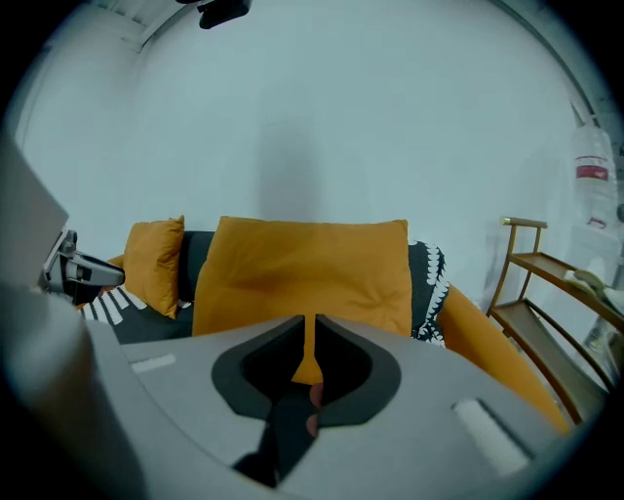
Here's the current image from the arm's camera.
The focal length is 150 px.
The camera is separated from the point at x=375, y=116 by 32.8 centimetres.
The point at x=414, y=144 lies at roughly 32.9 centimetres from the camera.
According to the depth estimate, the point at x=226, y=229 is 34.4 centimetres from the camera.
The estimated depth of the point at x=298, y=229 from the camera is 31.6 centimetres.
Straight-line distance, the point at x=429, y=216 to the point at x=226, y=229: 58.3 centimetres.
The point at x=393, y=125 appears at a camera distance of 32.6 centimetres.
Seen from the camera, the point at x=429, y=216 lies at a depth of 37.9 centimetres.
